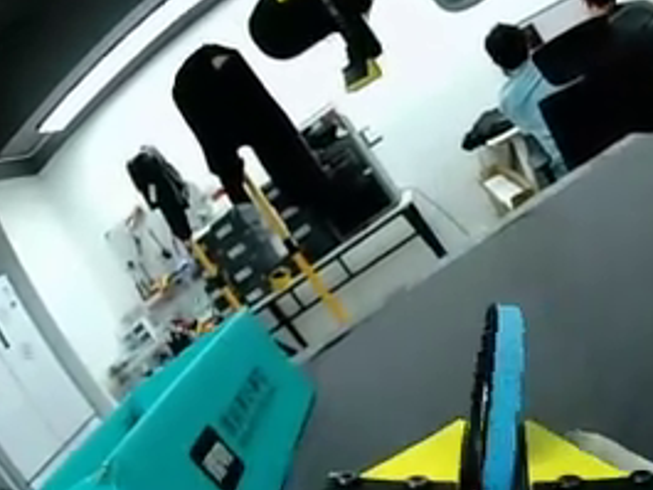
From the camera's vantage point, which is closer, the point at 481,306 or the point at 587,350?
the point at 587,350

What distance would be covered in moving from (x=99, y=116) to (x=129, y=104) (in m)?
0.28

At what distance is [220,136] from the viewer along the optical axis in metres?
2.14

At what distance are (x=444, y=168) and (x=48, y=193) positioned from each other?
10.002ft

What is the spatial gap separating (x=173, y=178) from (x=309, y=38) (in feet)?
8.04

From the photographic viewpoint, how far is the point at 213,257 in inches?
117.78

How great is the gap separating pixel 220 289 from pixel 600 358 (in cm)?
274.3

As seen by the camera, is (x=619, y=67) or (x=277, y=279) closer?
(x=619, y=67)

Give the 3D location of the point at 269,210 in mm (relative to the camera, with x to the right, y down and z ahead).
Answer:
(-302, -176, 2734)

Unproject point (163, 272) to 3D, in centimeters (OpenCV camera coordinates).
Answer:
(-117.3, 19.2, 358.9)

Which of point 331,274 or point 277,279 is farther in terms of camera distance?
point 331,274

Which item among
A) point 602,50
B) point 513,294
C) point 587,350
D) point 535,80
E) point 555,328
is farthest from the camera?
point 535,80

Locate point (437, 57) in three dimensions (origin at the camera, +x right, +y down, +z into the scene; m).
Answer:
(0.635, -1.149, 2.999)

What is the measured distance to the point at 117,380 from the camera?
326.7cm

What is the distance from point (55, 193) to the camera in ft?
12.16

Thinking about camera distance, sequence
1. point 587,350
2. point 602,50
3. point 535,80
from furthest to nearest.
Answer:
1. point 535,80
2. point 602,50
3. point 587,350

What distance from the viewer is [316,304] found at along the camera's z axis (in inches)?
132.93

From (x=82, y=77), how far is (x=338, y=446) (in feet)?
10.67

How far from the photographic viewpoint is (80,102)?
127.16 inches

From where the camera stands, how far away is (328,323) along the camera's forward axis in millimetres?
3392

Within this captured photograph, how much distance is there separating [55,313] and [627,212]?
11.502ft

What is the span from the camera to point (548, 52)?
57.66 inches

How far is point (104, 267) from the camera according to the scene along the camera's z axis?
12.110 feet
